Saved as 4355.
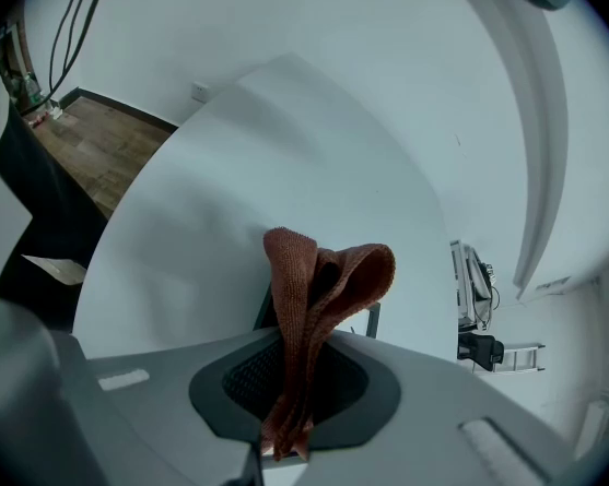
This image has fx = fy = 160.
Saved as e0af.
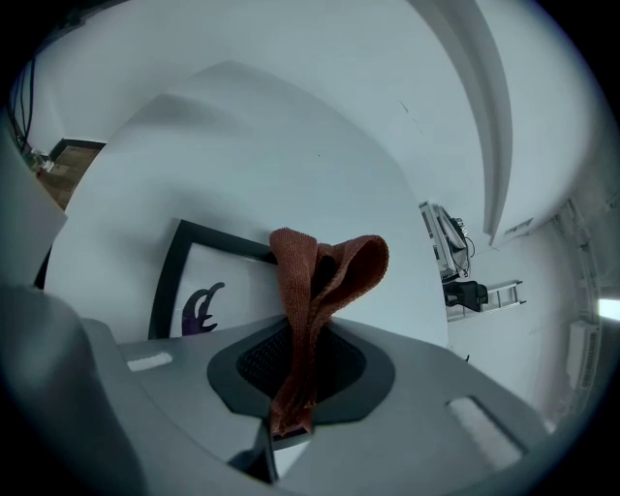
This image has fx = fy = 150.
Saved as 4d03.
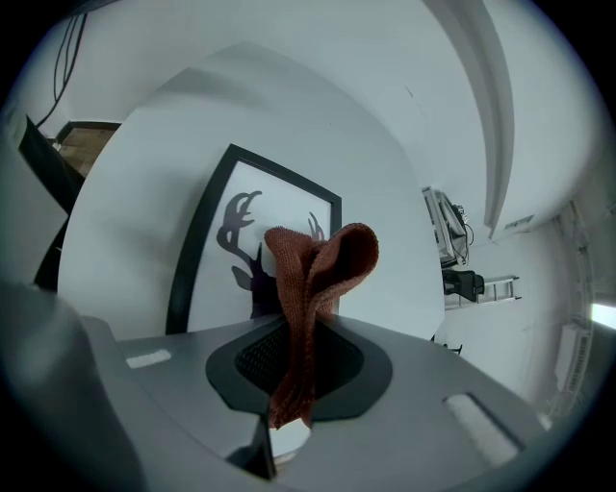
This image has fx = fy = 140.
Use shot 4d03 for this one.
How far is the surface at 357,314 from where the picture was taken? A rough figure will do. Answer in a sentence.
The camera's distance to the surface at 357,314 comes out to 17 cm.
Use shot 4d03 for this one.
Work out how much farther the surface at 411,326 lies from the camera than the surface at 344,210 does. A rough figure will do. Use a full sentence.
The distance from the camera to the surface at 411,326 exceeds that to the surface at 344,210 by 5 cm.
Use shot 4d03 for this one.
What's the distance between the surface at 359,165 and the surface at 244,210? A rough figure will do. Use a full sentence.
Between the surface at 359,165 and the surface at 244,210, the distance is 27 cm.
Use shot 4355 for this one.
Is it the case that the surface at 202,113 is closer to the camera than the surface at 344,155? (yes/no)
Yes.
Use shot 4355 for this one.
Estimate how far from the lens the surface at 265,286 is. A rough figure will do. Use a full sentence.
The surface at 265,286 appears at a camera distance of 14 cm.
